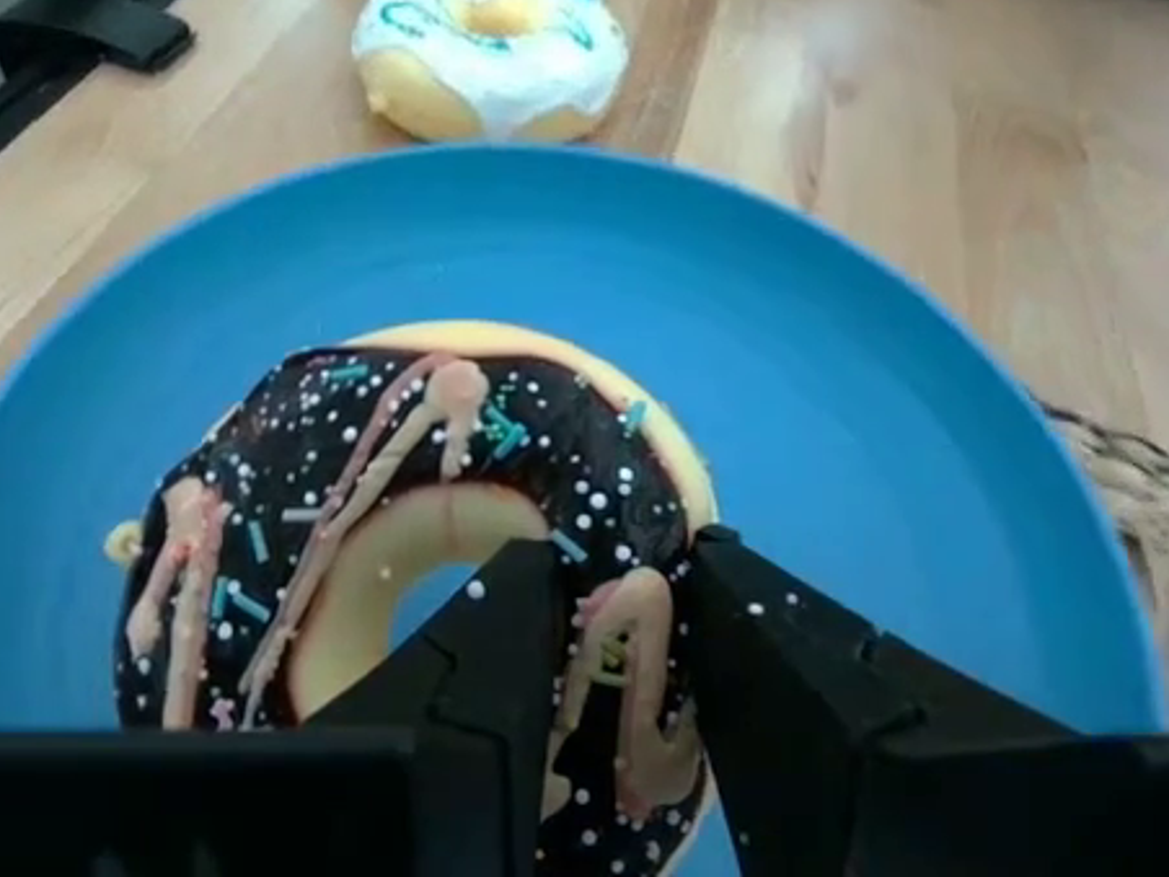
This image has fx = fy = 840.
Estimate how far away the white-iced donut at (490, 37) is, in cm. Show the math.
Real size ≈ 8.2 cm
Opposite edges: (352, 44), (626, 49)
Size in the image = √((626 - 352)² + (49 - 44)²) = 274 px
Distance = focal length · real size / size in the image = 840 · 8.2 / 274 = 25.1 cm
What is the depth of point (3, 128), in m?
0.240
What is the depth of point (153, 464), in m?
0.158
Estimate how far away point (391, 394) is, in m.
0.099
